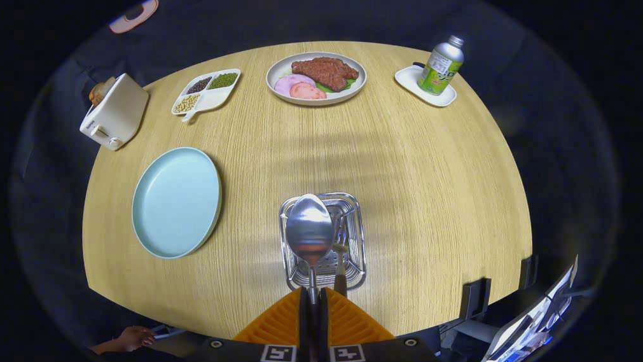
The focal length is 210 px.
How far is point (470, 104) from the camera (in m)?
0.335
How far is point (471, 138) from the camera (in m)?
0.314
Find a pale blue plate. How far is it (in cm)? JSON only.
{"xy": [177, 195], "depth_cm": 31.0}
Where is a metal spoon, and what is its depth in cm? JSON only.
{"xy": [310, 230], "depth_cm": 14.7}
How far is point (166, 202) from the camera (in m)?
0.308
